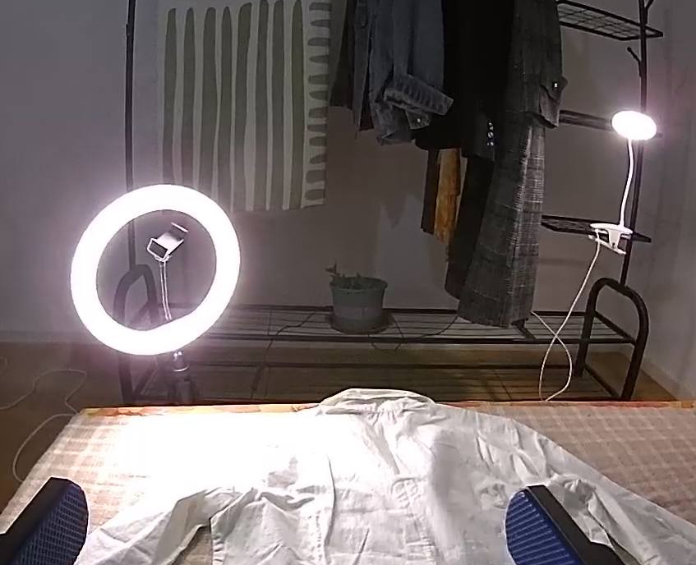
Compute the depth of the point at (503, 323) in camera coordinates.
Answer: approximately 46.2 in
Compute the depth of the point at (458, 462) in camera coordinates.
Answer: approximately 24.0 in
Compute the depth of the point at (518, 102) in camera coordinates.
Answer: approximately 42.3 in
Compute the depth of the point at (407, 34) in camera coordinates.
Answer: approximately 40.1 in
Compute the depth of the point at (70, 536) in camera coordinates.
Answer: approximately 3.5 in
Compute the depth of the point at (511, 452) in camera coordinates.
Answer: approximately 25.2 in
